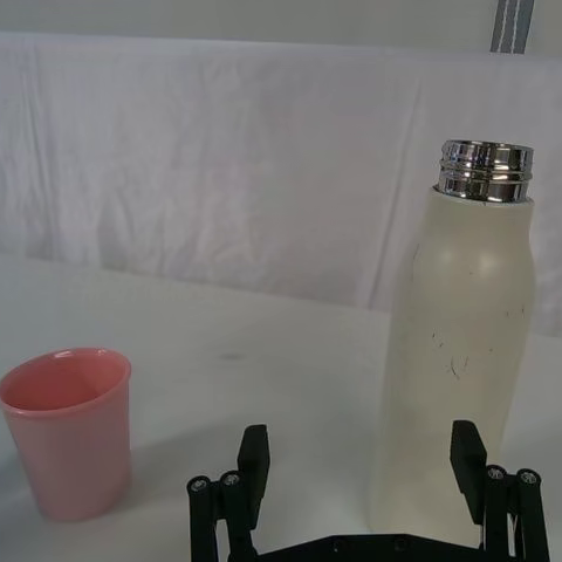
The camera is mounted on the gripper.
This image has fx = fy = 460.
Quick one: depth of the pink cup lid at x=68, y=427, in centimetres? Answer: It's 23.8 cm away.
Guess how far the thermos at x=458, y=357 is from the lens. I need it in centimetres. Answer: The camera is 20.5 cm from the thermos at x=458, y=357.
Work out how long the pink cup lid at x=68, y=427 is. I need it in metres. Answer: Probably 0.099 m.
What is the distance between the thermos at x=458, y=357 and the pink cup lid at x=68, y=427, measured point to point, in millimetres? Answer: Best guess: 202 mm.
